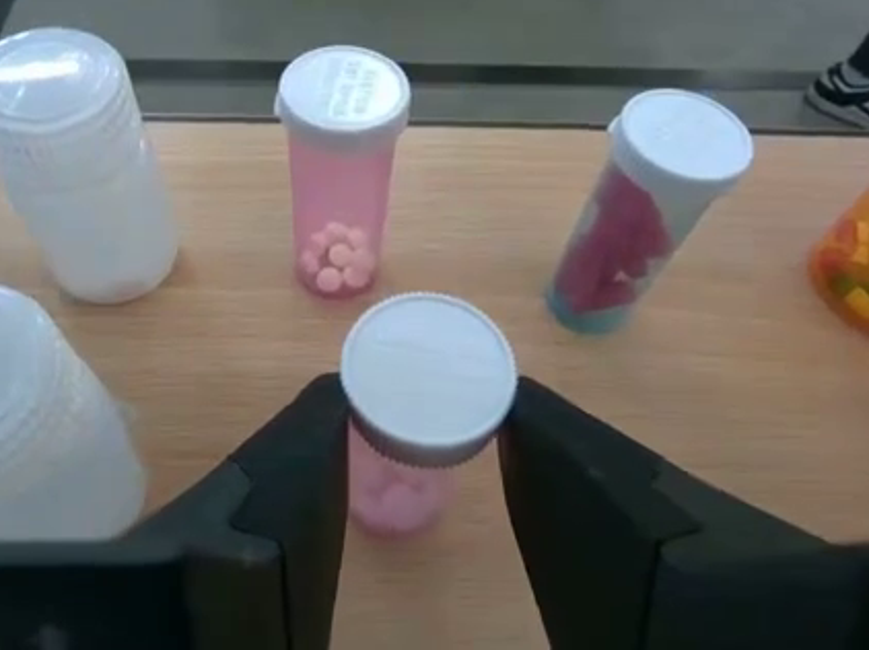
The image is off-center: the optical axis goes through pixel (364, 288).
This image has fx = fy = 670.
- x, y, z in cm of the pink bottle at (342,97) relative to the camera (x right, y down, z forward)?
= -0.4, -3.7, 13.0
